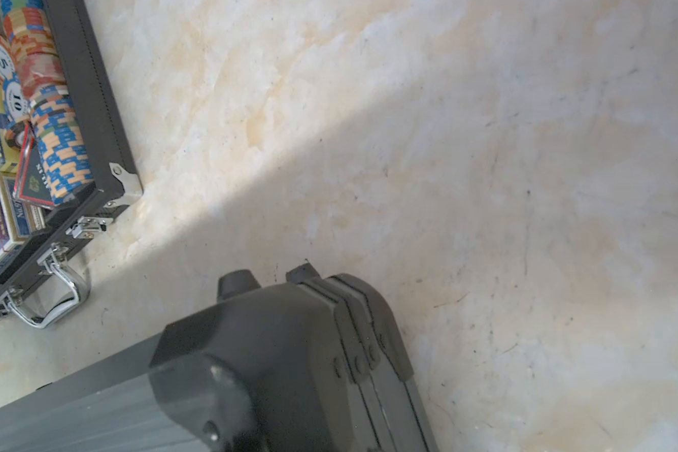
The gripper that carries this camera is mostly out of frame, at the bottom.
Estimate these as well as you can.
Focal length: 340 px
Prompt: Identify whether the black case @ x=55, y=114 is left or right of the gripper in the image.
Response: left

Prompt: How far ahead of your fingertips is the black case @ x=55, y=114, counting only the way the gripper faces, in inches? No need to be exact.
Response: 7in

